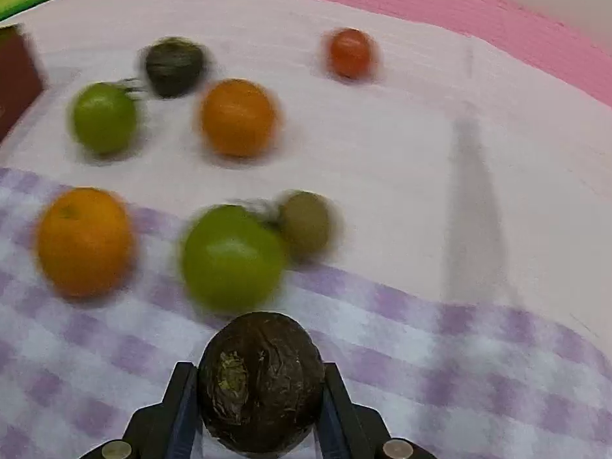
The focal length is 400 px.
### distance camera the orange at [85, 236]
0.13 meters.

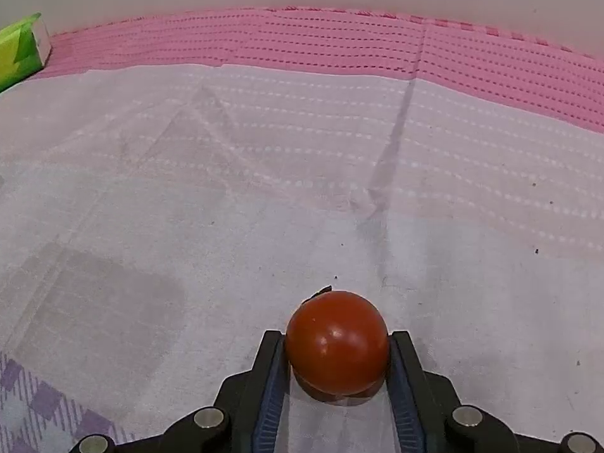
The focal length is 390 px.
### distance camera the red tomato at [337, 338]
0.10 meters.

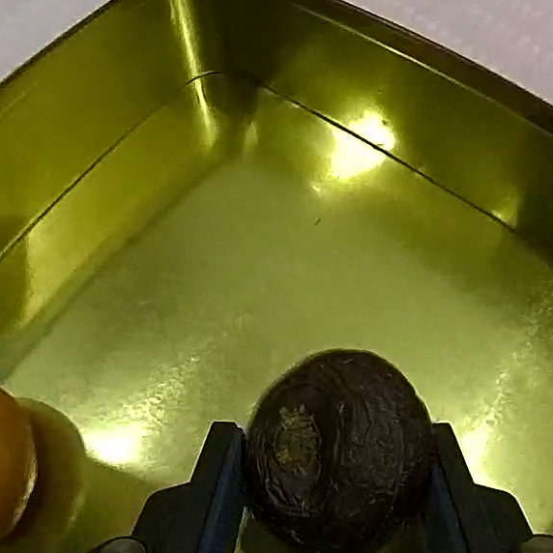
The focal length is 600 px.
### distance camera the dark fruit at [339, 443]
0.10 meters.

